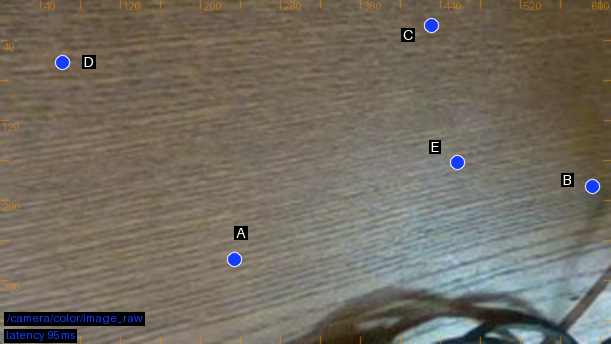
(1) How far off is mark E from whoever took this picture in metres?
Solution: 0.218 m
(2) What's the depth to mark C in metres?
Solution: 0.200 m
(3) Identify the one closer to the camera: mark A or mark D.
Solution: mark D
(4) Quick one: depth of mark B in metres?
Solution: 0.235 m
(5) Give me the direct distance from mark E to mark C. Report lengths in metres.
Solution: 0.044 m
